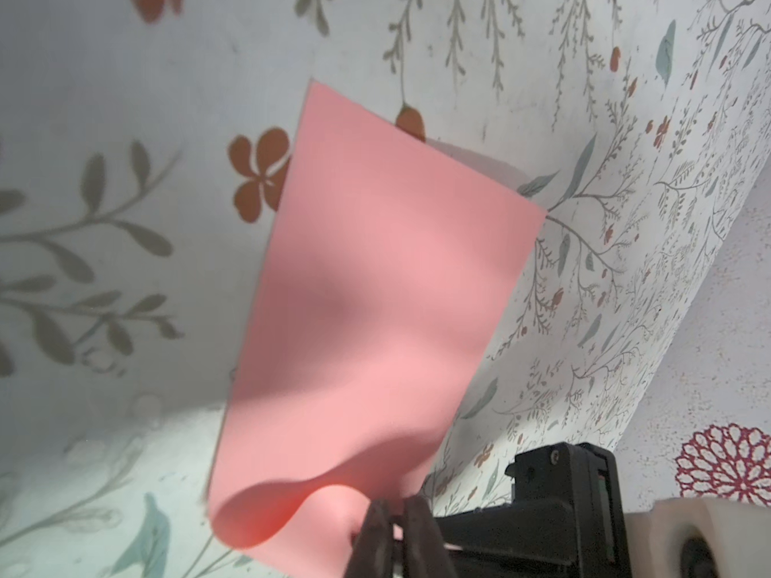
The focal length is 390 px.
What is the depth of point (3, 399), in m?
0.06
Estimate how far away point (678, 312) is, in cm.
55.2
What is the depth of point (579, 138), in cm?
15.8
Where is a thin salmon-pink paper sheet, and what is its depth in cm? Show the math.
Location: (402, 241)
Edges: (246, 553), (430, 148)
Size in pixels = sqrt((430 - 246)^2 + (553 - 148)^2) = 445 px
True size ≈ 12.1 cm
Depth = focal length * true size / size in pixels = 390 * 12.1 / 445 = 10.6 cm
